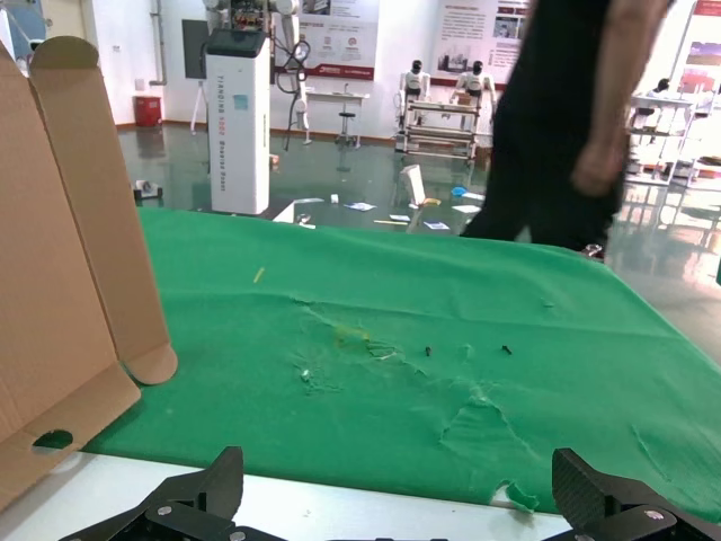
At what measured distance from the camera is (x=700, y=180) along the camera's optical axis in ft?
15.993

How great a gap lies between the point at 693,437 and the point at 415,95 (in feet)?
19.707

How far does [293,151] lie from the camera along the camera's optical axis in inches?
232.36

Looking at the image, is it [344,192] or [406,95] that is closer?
[344,192]

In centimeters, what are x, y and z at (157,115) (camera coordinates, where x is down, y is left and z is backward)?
(-228.8, 298.9, -636.4)

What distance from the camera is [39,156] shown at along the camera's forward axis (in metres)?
0.314

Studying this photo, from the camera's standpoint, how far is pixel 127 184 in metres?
0.363

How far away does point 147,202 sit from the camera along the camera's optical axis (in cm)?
354.3

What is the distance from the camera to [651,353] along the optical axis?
1.652 feet

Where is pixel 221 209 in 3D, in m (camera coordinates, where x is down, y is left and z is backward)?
(-0.373, 0.826, -2.574)

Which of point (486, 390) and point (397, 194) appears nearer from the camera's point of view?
point (486, 390)

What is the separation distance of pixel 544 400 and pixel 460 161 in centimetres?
605.6

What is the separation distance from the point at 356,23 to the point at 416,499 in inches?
254.61

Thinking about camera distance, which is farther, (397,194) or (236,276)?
(397,194)

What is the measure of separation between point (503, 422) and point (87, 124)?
410 mm

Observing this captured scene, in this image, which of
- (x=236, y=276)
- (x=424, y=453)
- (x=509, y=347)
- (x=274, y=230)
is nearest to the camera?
(x=424, y=453)

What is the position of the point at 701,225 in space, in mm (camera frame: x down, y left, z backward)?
(-447, -3212, -4143)

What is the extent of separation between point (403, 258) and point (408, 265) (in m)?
0.025

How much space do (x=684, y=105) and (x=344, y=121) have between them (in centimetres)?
396.1

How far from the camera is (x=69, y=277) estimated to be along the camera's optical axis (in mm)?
342

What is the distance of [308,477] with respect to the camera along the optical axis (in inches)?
12.10

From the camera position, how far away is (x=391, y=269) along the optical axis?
67.5 cm

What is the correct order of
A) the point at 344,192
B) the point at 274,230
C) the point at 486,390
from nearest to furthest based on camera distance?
the point at 486,390, the point at 274,230, the point at 344,192
